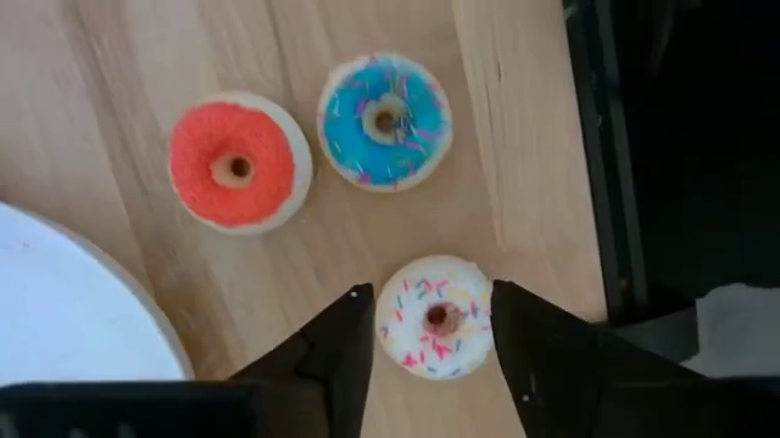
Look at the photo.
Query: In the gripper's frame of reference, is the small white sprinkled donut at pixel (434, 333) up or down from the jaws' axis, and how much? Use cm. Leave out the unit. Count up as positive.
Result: -4.0
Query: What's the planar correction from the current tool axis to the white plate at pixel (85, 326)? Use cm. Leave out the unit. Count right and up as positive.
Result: (-12.8, -3.3)
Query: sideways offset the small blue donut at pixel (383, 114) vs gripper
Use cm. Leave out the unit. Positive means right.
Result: -1.4
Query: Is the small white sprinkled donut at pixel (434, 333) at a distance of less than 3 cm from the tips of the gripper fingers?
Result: no
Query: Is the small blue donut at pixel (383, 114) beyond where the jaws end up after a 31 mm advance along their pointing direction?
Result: yes
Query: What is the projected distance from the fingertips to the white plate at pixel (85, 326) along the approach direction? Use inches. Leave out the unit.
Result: 1.2
